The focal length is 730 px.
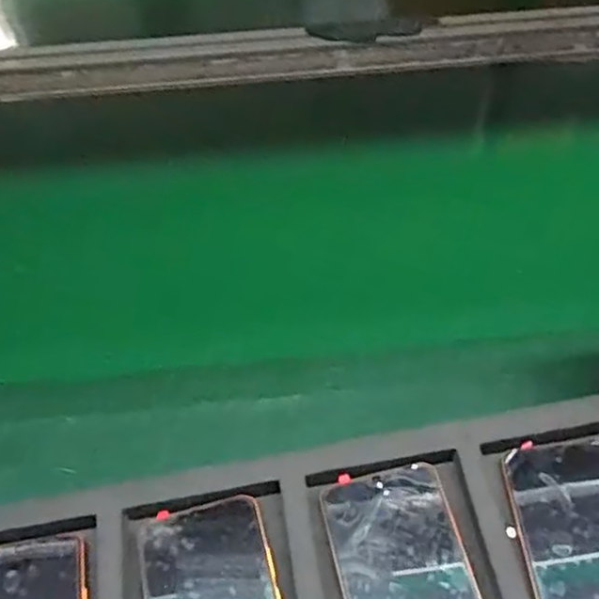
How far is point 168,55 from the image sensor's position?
956 mm

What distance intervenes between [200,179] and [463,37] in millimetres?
816

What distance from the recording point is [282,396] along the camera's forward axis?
606 mm

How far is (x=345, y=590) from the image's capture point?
42.5cm

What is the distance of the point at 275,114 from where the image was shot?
5.327 feet

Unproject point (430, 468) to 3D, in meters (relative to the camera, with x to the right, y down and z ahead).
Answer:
(0.086, 0.112, 0.467)

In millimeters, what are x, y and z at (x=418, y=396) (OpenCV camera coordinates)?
(105, 85, 623)

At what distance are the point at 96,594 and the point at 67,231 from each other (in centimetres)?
119.3

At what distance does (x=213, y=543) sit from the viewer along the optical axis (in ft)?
1.473

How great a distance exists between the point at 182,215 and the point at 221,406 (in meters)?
1.097

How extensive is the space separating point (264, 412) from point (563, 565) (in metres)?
0.266

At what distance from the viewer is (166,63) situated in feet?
3.096

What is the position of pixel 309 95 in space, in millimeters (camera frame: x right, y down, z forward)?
(27, -449, 1650)

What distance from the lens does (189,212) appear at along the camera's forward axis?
64.83 inches

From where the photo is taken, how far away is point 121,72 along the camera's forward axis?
36.67 inches

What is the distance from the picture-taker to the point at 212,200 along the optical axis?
5.390 feet

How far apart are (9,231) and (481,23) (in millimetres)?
964
